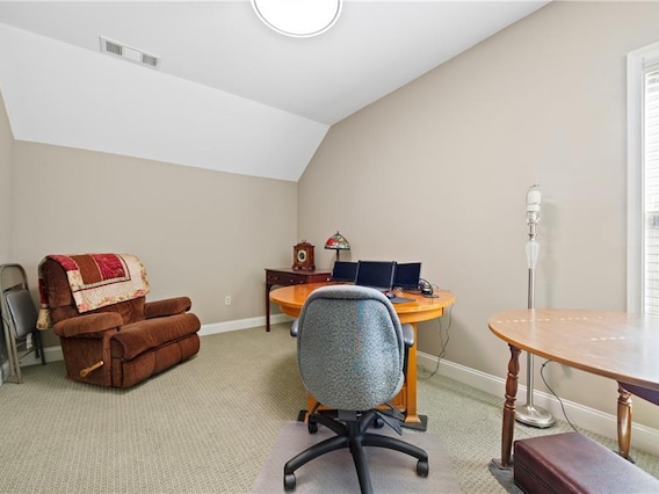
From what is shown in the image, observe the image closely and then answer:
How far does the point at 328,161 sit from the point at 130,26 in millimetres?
2333

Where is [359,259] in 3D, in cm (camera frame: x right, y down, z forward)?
(33, 14, 346)

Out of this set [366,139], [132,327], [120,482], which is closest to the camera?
[120,482]

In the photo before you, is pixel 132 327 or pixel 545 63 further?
pixel 132 327

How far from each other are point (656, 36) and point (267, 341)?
3750 mm

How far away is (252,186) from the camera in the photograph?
4.14m

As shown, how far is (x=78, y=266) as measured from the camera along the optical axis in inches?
99.7

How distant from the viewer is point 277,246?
4393 millimetres

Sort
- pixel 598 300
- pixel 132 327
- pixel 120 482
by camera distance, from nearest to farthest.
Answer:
pixel 120 482, pixel 598 300, pixel 132 327

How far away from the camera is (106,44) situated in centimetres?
232

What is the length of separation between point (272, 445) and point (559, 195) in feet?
7.44

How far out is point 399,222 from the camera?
297 cm

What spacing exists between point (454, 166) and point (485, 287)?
3.25 ft

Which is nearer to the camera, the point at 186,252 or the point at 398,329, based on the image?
the point at 398,329

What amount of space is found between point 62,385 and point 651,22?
175 inches

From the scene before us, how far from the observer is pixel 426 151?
107 inches

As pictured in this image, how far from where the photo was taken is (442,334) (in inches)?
103

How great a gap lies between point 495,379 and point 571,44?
7.35 ft

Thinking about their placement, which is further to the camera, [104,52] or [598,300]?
[104,52]

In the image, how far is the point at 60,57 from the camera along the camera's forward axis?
2380mm

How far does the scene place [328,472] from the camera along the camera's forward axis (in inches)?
58.3

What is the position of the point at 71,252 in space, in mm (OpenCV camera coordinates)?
(-2530, 52, 2984)

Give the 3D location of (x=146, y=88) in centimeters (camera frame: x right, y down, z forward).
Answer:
(-167, -145, 279)
